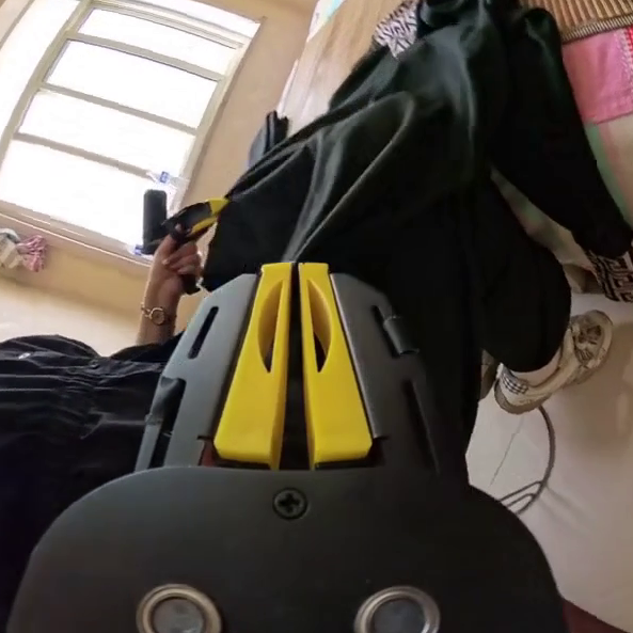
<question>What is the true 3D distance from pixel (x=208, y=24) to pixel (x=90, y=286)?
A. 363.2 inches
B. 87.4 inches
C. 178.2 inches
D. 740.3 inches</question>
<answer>B. 87.4 inches</answer>
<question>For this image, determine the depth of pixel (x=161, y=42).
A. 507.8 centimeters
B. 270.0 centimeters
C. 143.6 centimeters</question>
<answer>C. 143.6 centimeters</answer>
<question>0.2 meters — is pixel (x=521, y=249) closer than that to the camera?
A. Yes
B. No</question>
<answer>B. No</answer>
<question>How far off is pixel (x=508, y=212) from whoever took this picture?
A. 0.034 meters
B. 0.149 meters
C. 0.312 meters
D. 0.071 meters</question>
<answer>C. 0.312 meters</answer>
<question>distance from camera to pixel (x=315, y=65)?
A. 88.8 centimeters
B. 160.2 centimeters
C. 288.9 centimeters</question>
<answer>A. 88.8 centimeters</answer>
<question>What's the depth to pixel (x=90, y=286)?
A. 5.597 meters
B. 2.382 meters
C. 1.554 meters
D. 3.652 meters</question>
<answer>C. 1.554 meters</answer>
